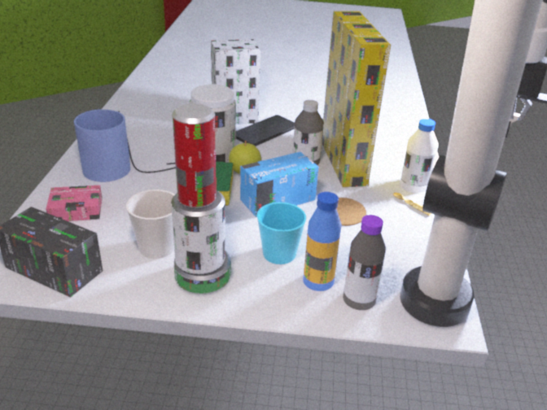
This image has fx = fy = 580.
1. From the camera, how far is the can near (x=199, y=236), in cm? No need to be exact.
81 cm
2. From the camera, how far is pixel (x=276, y=20), in cm? No need to be exact.
198 cm
3. From the camera, how far is the box near (x=75, y=202), in cm? No need to be exact.
100 cm
4. From the camera, how far is the cup near (x=152, y=229), in cm? No need to be exact.
89 cm
5. From the camera, how far is pixel (x=254, y=69), in cm? No need to be exact.
126 cm
